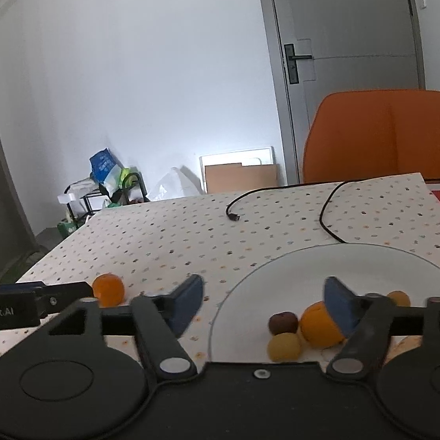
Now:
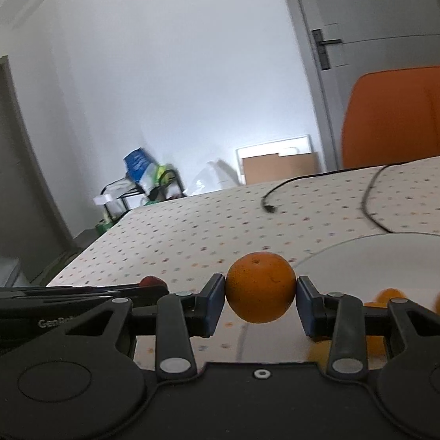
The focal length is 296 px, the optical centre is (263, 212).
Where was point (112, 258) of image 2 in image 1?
[83, 256]
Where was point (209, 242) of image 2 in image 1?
[176, 245]
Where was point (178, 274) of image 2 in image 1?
[147, 274]
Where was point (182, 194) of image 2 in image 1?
[144, 197]
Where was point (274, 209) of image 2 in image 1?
[237, 218]
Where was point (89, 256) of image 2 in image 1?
[59, 253]
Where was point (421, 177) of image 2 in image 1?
[376, 193]
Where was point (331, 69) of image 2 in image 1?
[299, 83]
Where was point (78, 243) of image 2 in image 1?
[39, 241]
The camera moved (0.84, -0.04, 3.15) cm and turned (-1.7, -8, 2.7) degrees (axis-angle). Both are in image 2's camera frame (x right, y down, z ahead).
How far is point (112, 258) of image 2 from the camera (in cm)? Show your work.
Same point in image 1: (83, 256)
Lens distortion: too large to triangulate
Depth by eye ≈ 43.6 cm
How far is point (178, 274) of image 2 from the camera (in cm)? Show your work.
Same point in image 1: (147, 274)
Lens distortion: too large to triangulate
Depth by eye ≈ 35.0 cm
